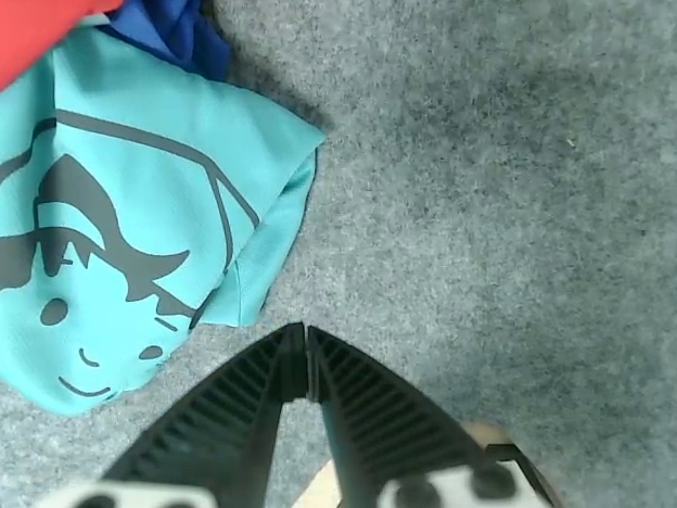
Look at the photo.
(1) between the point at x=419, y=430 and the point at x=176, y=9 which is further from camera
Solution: the point at x=176, y=9
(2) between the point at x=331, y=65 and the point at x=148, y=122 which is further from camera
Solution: the point at x=331, y=65
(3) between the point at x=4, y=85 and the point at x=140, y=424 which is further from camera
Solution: the point at x=140, y=424
